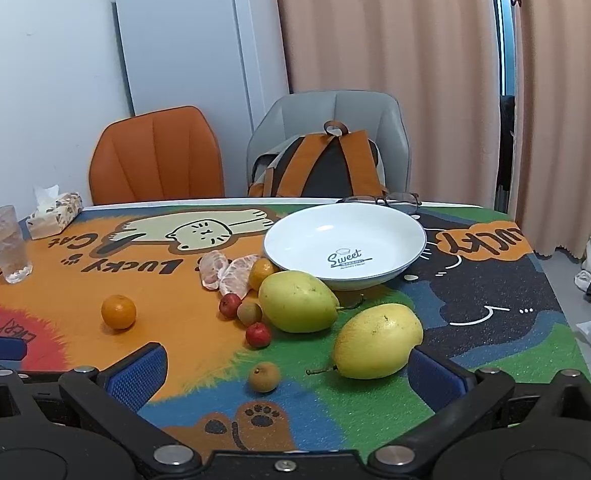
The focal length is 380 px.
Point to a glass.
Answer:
(5, 243)

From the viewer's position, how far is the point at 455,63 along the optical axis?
141.2cm

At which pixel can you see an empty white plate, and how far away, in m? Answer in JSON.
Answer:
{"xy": [346, 245], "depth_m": 0.519}

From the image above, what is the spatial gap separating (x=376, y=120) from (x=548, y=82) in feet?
3.41

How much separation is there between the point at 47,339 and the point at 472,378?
48.2 cm

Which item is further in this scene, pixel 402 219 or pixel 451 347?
pixel 402 219

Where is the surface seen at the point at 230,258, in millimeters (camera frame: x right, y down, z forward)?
(-93, 26, 531)

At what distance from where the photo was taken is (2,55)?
735 mm

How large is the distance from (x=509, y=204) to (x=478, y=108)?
0.49 meters

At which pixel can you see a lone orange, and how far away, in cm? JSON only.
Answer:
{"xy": [118, 312], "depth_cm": 38.9}

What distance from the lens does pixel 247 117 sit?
1.27 m

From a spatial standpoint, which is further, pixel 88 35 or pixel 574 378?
pixel 88 35

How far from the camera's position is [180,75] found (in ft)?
4.03

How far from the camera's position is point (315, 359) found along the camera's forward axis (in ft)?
1.12

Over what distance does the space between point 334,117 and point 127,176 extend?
2.420ft

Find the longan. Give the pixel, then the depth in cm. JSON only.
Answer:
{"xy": [263, 376], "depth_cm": 30.2}

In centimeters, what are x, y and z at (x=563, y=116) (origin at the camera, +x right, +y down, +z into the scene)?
(122.9, -57.7, 133.6)

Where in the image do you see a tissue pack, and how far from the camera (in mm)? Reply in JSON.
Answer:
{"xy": [55, 214], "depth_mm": 694}

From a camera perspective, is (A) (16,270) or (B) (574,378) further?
(A) (16,270)

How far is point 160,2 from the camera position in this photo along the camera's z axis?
1107mm

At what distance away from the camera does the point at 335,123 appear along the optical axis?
3.044 feet

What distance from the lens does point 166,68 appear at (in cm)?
122.7
